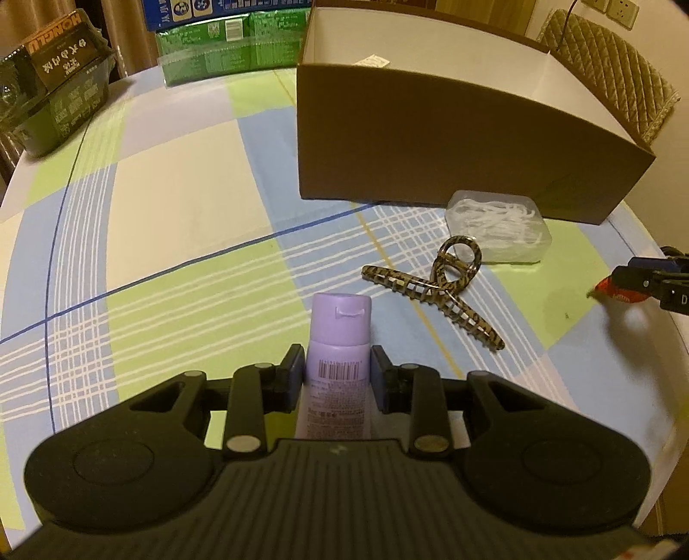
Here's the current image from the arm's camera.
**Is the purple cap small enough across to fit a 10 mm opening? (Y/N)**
N

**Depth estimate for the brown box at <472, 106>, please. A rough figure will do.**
178 mm

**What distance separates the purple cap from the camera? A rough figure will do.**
139 mm

